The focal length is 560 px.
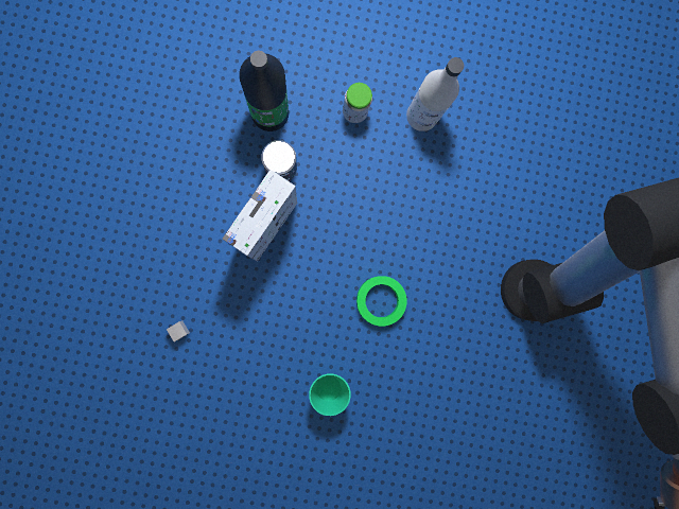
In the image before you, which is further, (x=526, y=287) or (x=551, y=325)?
(x=551, y=325)

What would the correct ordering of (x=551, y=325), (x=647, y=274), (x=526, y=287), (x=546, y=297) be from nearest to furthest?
(x=647, y=274) → (x=546, y=297) → (x=526, y=287) → (x=551, y=325)

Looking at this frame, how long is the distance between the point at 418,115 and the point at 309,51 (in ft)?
1.020

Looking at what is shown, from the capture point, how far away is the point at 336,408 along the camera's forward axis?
1223mm

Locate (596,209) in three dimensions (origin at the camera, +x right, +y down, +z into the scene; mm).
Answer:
(614, -108, 1343)

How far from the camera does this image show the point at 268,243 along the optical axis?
4.183 feet

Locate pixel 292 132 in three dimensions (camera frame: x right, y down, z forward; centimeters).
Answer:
(-11.0, -28.6, 131.2)

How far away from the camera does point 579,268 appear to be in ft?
3.182

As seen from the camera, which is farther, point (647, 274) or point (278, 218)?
point (278, 218)

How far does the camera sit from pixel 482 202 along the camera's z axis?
1.328 metres

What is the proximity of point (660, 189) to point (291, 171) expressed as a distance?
2.341 ft

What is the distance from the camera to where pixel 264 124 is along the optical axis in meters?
1.256

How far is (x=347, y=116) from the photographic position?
128.9 centimetres

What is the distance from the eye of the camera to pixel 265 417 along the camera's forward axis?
127.0 centimetres

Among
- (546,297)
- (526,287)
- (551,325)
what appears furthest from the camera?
(551,325)

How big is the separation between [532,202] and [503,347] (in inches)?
13.78

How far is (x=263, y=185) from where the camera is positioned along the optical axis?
108.1cm

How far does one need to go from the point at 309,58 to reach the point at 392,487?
3.310 ft

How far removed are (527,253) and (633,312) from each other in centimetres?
28.9

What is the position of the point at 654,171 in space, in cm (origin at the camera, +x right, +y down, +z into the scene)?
(75.9, -20.1, 135.7)

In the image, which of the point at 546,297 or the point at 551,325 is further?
the point at 551,325

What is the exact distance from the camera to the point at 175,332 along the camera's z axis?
1238 millimetres

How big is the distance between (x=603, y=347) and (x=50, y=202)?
1.319 m
